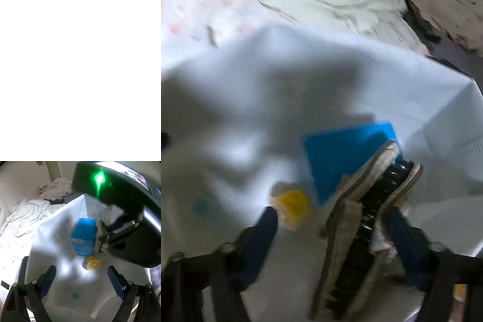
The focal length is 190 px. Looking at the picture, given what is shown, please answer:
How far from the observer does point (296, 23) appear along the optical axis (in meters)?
0.227

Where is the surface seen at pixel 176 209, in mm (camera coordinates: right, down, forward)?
(-177, 59, 178)

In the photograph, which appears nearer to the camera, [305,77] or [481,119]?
[481,119]

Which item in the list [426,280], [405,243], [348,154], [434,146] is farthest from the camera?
[434,146]

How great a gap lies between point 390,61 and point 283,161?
0.152 metres

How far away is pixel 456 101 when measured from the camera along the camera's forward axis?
13.9 cm

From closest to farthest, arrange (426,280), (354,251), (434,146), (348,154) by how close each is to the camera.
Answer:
(426,280) → (354,251) → (348,154) → (434,146)

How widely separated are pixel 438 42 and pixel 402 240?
487mm

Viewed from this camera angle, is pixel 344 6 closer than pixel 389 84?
No

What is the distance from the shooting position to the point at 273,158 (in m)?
0.217

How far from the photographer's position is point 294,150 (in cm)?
21.8

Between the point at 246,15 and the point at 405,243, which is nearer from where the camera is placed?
the point at 405,243

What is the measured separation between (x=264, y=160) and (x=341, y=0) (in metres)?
0.276

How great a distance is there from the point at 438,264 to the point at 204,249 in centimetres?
23.4

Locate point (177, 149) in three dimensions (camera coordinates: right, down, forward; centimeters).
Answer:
(-17.5, -1.4, 18.4)

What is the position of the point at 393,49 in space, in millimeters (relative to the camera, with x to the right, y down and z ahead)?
(55, -88, 126)

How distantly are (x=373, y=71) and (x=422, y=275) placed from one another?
0.149 m

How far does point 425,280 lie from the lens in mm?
62

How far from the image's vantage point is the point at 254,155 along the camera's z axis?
21.2cm

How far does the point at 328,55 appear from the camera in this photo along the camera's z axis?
5.46 inches

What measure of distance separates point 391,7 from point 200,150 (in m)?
0.400

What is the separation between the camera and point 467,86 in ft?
0.391

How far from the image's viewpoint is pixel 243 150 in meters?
0.208
